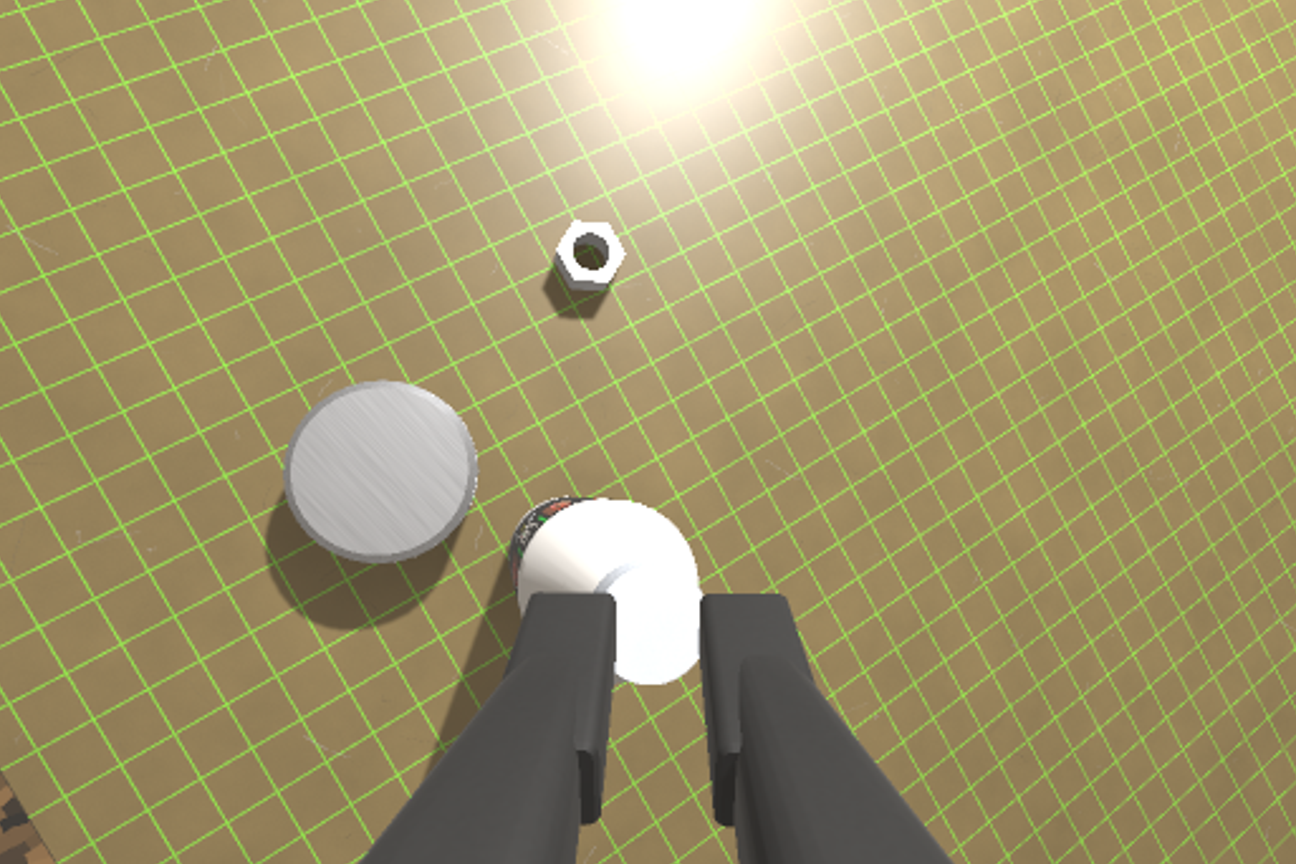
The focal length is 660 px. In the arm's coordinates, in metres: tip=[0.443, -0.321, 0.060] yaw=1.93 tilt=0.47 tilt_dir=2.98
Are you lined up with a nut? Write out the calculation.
Nut: pixel (589, 238)
Where the gripper would land: (553, 542)
Error right in the image ~ 0.030 m
Error up in the image ~ 0.154 m
Image right, in the arm's axes = (cos(yaw), sin(yaw)) = (cos(1.93), sin(1.93)) = (-0.352, 0.936)
Image up, in the arm's axes = (-sin(yaw), cos(yaw)) = (-0.936, -0.352)
Move = error right * image right + error up * image up = 0.030 * (-0.352, 0.936) + 0.154 * (-0.936, -0.352) = (-0.155, -0.026) m
Target = tip + move = (0.443, -0.321) + (-0.155, -0.026) = (0.288, -0.347) m
Distance to move = sqrt((-0.155)**2 + (-0.026)**2) = 0.157 m
Lined up (within 0.02 m)? 0.157 >= 0.02, so no
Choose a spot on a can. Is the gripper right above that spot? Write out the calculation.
Can: pixel (380, 471)
Where the gripper would land: (553, 542)
Error right in the image ~ -0.070 m
Error up in the image ~ 0.025 m
Image right, in the arm's axes = (cos(yaw), sin(yaw)) = (cos(1.93), sin(1.93)) = (-0.352, 0.936)
Image up, in the arm's axes = (-sin(yaw), cos(yaw)) = (-0.936, -0.352)
Move = error right * image right + error up * image up = -0.070 * (-0.352, 0.936) + 0.025 * (-0.936, -0.352) = (0.001, -0.074) m
Target = tip + move = (0.443, -0.321) + (0.001, -0.074) = (0.444, -0.395) m
Distance to move = sqrt(0.001**2 + (-0.074)**2) = 0.074 m
Lined up (within 0.02 m)? 0.074 >= 0.02, so no
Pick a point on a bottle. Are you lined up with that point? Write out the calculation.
Bottle: pixel (640, 589)
Where the gripper would land: (553, 542)
Error right in the image ~ 0.017 m
Error up in the image ~ -0.009 m
Image right, in the arm's axes = (cos(yaw), sin(yaw)) = (cos(1.93), sin(1.93)) = (-0.352, 0.936)
Image up, in the arm's axes = (-sin(yaw), cos(yaw)) = (-0.936, -0.352)
Move = error right * image right + error up * image up = 0.017 * (-0.352, 0.936) + (-0.009) * (-0.936, -0.352) = (0.002, 0.019) m
Target = tip + move = (0.443, -0.321) + (0.002, 0.019) = (0.445, -0.302) m
Distance to move = sqrt(0.002**2 + 0.019**2) = 0.019 m
Lined up (within 0.02 m)? 0.019 < 0.02, so yes
